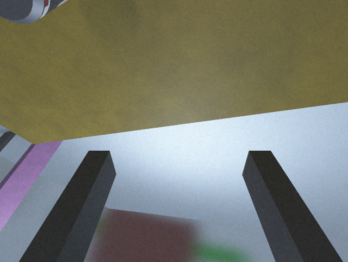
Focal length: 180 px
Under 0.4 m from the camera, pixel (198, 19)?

Yes

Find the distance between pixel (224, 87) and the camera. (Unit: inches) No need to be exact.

Looks like 11 in.

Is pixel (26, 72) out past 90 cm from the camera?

No

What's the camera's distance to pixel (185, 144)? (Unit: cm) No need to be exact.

Estimated at 180 cm.

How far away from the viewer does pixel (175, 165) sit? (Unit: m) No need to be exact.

2.23 m or so.

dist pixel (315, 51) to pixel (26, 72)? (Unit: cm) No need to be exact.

It comes to 47 cm.

